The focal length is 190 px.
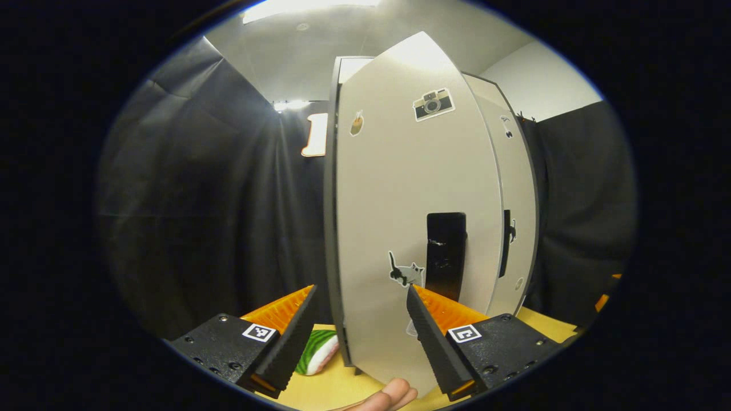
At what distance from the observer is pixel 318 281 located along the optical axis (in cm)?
85.9

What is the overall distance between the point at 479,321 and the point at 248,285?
79.7cm

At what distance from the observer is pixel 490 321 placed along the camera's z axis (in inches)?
2.38

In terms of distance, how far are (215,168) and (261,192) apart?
351mm

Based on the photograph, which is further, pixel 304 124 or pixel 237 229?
pixel 304 124

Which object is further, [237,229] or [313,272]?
[313,272]

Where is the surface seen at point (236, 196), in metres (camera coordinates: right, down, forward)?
(-0.487, -0.052, 0.571)

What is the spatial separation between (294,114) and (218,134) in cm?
57.0

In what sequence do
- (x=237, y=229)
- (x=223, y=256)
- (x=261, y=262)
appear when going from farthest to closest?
(x=261, y=262) > (x=237, y=229) > (x=223, y=256)

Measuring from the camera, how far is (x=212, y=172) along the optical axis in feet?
1.36

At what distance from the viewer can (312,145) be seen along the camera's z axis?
83.9cm

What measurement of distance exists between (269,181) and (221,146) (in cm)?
37.4

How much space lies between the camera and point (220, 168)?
1.501 feet

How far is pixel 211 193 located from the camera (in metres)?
0.42

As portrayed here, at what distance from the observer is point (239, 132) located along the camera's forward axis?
53.3 centimetres

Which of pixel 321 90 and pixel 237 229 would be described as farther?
pixel 321 90

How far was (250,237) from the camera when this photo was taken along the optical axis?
2.178ft

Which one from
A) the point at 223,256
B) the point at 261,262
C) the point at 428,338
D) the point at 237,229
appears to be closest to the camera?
the point at 428,338

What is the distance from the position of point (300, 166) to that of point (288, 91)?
1.658 feet

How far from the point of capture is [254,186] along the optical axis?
0.71m

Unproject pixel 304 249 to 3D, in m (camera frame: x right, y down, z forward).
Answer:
(-0.298, 0.229, 0.854)

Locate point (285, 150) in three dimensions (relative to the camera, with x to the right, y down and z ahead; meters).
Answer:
(-0.420, -0.350, 0.856)

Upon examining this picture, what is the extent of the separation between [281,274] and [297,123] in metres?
0.94
